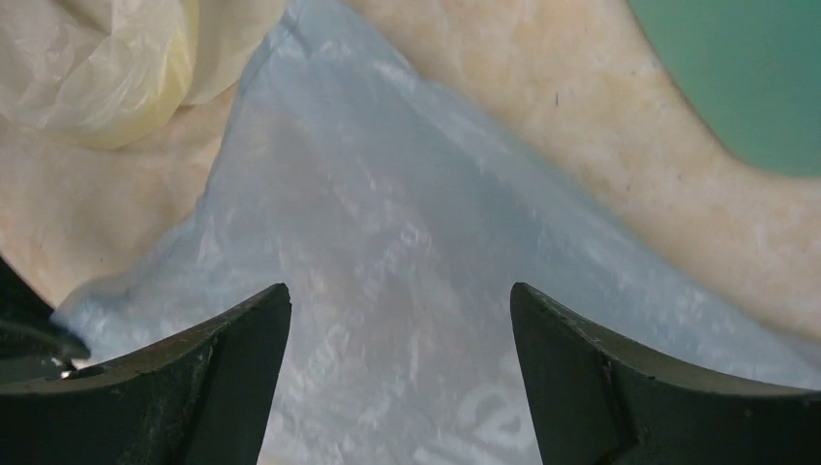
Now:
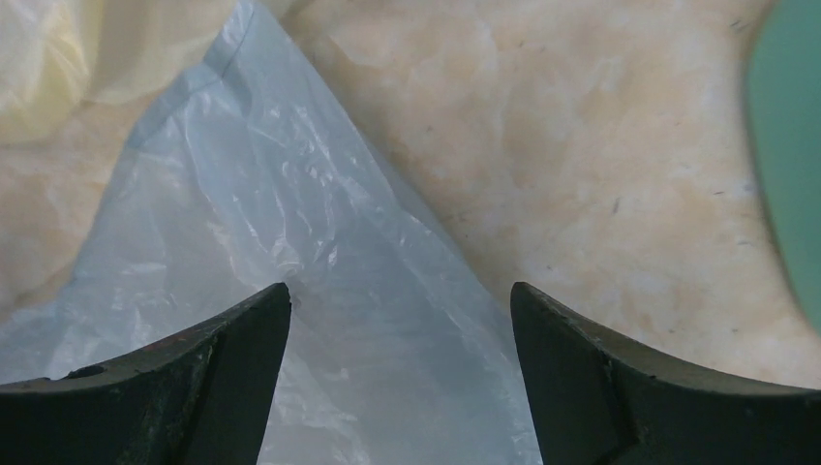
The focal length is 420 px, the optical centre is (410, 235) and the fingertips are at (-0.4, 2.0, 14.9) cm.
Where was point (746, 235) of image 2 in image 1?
[664, 100]
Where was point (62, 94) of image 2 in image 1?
[176, 88]
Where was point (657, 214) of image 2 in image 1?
[590, 99]
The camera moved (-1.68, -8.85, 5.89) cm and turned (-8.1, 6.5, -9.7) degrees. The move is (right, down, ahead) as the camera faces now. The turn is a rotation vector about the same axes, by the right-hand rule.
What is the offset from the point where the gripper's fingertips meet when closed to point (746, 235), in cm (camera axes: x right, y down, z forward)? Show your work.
In image 1: (664, 100)
Lens distortion: small
With the camera's turn undone = (664, 100) rotated by (8.1, -6.5, 9.7) degrees = (636, 84)
Parallax in y = 84 - 235 = -151 px
Pixels from centre = 84 - 235 = -151 px
Depth = (focal length · move down - pixels from centre · move ahead) / parallax = (420 · (-8.85) - (-151) · 5.89) / (-151) = (-3717 - (-889.39)) / (-151) = -2827.61 / (-151) = 18.7 cm
Right of the camera ≈ 15.2 cm
Down from the camera ≈ 0.0 cm
From the fingertips = (right, down, depth) - fingertips = (15.2, 0.0, 18.7) - (-0.4, 2.0, 14.9) = (15.6, -2.0, 3.8) cm
Is that point where the fingertips would close? no
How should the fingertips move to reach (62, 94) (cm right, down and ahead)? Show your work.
In image 1: (176, 88)
Lens distortion: small
With the camera's turn undone = (176, 88) rotated by (8.1, -6.5, 9.7) degrees = (127, -45)
Parallax in y = -45 - 94 = -139 px
Pixels from centre = -45 - 235 = -280 px
Depth = (focal length · move down - pixels from centre · move ahead) / parallax = (420 · (-8.85) - (-280) · 5.89) / (-139) = (-3717 - (-1649.2)) / (-139) = -2067.8 / (-139) = 14.9 cm
Right of the camera ≈ -12.6 cm
Down from the camera ≈ -5.1 cm
From the fingertips = (right, down, depth) - fingertips = (-12.6, -5.1, 14.9) - (-0.4, 2.0, 14.9) = (-12.2, -7.1, 0.0) cm
Is that point where the fingertips would close? no
